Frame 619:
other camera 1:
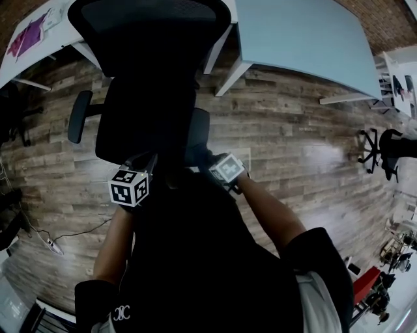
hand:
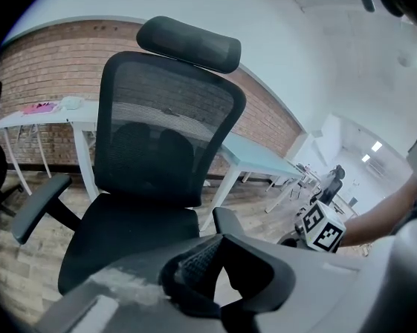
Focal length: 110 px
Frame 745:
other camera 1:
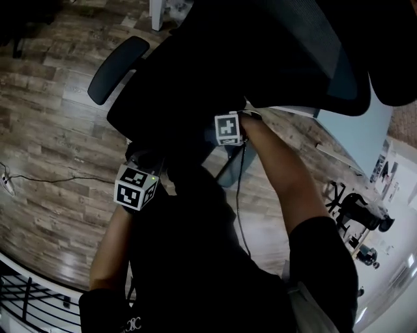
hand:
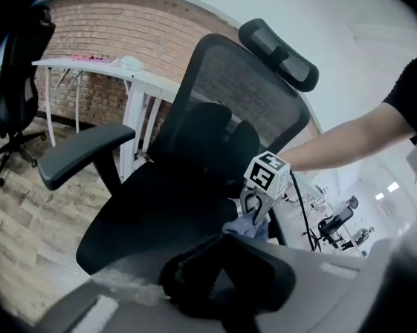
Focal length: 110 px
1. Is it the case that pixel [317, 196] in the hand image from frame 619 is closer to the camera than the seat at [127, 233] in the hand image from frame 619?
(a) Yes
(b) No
b
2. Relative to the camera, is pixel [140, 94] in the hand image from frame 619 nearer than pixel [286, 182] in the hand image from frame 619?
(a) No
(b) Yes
b
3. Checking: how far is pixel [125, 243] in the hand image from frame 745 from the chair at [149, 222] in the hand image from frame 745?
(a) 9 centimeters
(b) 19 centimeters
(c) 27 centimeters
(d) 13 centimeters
a
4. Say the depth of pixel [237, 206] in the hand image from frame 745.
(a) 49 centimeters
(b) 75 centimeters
b
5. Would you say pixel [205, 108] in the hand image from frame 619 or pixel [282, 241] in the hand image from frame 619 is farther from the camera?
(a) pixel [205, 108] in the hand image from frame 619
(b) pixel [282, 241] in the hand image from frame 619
a
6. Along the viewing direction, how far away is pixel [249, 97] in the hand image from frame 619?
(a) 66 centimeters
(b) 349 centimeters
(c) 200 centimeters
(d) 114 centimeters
d
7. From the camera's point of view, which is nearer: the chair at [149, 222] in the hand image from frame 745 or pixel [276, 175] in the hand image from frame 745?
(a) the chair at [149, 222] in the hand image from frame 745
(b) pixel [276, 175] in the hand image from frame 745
b
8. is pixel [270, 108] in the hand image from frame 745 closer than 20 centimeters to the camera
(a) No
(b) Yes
a
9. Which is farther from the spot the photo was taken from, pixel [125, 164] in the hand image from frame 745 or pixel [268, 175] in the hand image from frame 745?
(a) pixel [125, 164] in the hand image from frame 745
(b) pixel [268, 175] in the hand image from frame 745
a
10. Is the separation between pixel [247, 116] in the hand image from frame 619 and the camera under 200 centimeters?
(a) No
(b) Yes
b
